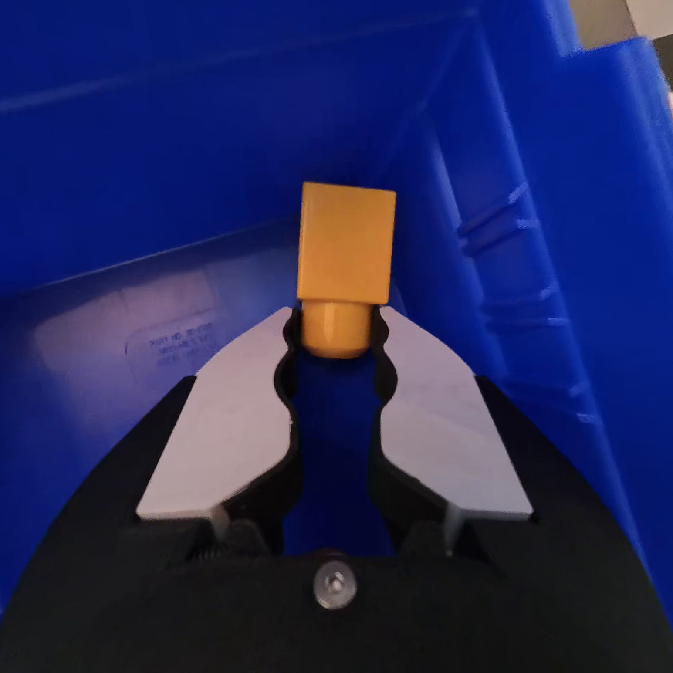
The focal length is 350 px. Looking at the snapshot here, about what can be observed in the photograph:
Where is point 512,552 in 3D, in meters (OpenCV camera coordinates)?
(0.028, 0.035, 0.056)

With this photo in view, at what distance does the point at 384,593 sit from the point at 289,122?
0.342ft

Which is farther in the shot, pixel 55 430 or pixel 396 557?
pixel 55 430

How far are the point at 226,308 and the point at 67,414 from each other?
0.072 m

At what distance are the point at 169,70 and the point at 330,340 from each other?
0.081m

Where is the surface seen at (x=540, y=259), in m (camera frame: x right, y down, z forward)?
(0.046, -0.017, 0.079)

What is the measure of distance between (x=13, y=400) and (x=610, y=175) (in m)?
0.190

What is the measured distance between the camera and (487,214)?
0.291 ft

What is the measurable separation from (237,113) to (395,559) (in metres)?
0.097

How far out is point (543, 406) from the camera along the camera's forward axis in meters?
0.092

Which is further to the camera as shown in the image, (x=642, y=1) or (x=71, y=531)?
(x=642, y=1)

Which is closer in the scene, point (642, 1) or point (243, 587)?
point (243, 587)

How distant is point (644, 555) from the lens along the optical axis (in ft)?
0.259

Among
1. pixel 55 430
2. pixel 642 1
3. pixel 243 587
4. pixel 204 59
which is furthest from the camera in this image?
pixel 642 1

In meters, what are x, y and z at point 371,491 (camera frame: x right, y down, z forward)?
(0.008, 0.034, 0.076)

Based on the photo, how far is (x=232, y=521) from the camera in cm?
6.3

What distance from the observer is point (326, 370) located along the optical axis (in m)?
0.148

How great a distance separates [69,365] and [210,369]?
7.9cm

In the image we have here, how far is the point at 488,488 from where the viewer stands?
0.065 meters

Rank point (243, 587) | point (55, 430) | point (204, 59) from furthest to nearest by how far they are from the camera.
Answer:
1. point (55, 430)
2. point (204, 59)
3. point (243, 587)

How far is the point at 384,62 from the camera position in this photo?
0.274ft

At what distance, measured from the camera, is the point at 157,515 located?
0.200 ft

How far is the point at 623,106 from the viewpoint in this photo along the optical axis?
0.185 ft
